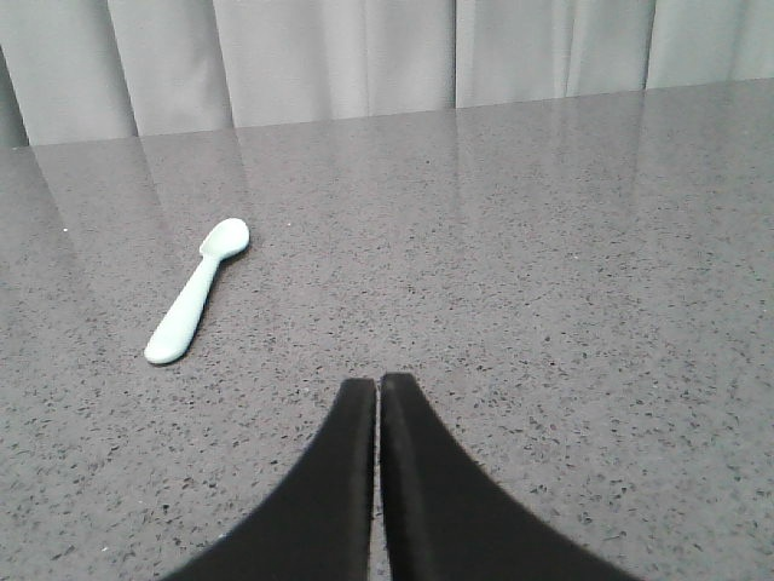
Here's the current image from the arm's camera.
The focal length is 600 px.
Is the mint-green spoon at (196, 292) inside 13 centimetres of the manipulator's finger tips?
nope

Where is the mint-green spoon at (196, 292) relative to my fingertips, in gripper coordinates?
left by 10.1 centimetres, then down by 7.5 centimetres, then forward by 22.9 centimetres

